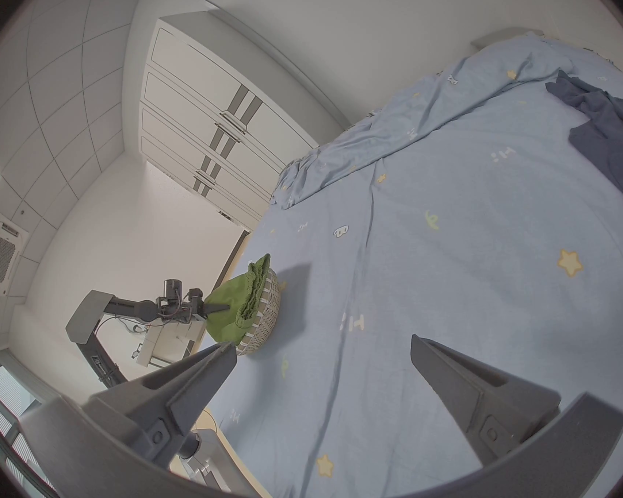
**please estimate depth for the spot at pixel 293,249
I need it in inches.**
By my estimate, the spot at pixel 293,249 is 25.6 inches from the camera.

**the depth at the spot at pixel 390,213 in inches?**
The camera is separated from the spot at pixel 390,213 by 15.4 inches.

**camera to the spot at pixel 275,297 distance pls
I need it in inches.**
The spot at pixel 275,297 sits 17.6 inches from the camera.

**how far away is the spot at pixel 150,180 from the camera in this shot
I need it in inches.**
The depth of the spot at pixel 150,180 is 103.1 inches.

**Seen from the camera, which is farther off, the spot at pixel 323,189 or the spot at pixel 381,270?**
Between the spot at pixel 323,189 and the spot at pixel 381,270, the greater distance from the camera belongs to the spot at pixel 323,189.

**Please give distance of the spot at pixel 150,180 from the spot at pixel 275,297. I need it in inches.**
The spot at pixel 150,180 and the spot at pixel 275,297 are 147.1 inches apart.

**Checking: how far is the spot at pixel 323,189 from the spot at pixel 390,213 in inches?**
The straight-line distance between the spot at pixel 323,189 and the spot at pixel 390,213 is 16.7 inches.

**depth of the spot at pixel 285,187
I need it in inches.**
The z-distance from the camera to the spot at pixel 285,187 is 40.6 inches.

